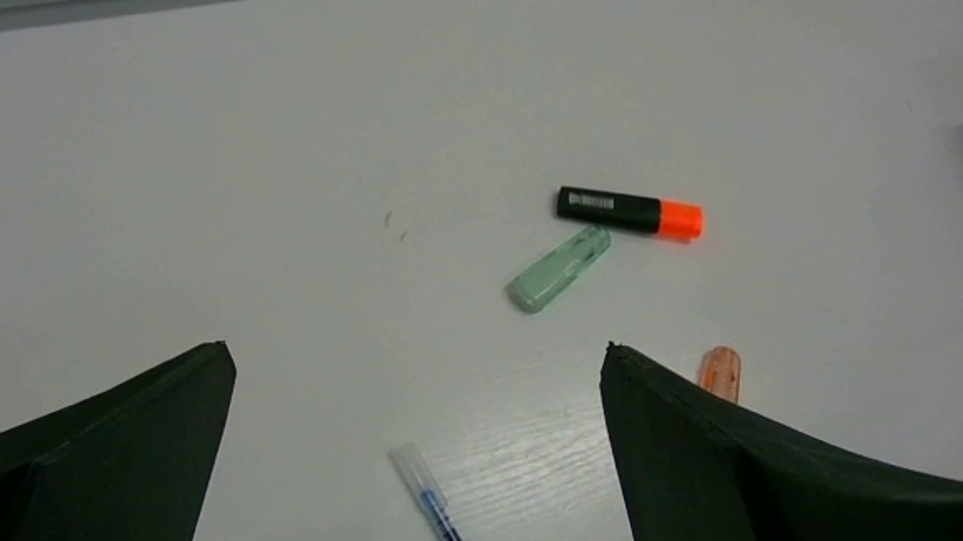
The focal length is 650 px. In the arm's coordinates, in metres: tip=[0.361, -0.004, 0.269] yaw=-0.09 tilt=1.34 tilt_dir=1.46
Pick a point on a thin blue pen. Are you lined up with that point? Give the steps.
Thin blue pen: pixel (406, 457)
Going straight down, the gripper lands at: (387, 508)
Offset right in the picture ≈ 0.011 m
Offset up in the picture ≈ 0.030 m
Picture right, in the arm's axes = (cos(yaw), sin(yaw)) = (cos(-0.09), sin(-0.09)) = (0.996, -0.090)
Picture up, in the arm's axes = (-sin(yaw), cos(yaw)) = (0.090, 0.996)
Move = offset right · picture right + offset up · picture up = 0.011 · (0.996, -0.090) + 0.030 · (0.090, 0.996) = (0.014, 0.029) m
New position = tip + move = (0.361, -0.004) + (0.014, 0.029) = (0.375, 0.025) m
Distance to move = √(0.014² + 0.029²) = 0.032 m
Lined up (within 0.02 m)? 0.032 ≥ 0.02, so no
